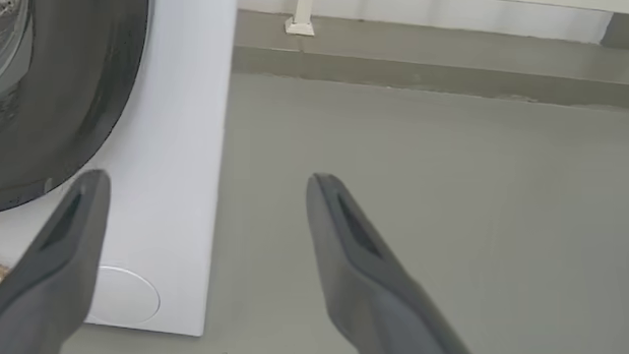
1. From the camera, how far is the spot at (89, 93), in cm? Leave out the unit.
34.8
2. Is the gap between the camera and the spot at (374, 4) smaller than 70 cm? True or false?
false
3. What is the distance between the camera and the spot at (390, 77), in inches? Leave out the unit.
50.3
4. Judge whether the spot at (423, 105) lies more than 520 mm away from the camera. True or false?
true
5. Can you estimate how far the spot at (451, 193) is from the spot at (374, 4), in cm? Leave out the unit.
65.3
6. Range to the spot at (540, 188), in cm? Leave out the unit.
103.9
